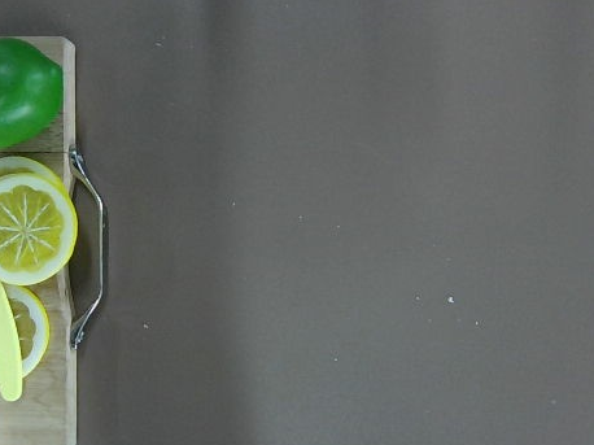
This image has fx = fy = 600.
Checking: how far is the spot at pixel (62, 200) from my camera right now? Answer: 31cm
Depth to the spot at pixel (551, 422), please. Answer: 36cm
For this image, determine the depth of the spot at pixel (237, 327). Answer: 35cm
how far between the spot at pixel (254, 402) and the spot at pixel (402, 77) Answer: 21cm
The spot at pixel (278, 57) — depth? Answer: 34cm
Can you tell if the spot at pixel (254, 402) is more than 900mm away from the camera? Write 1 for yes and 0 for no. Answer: 0
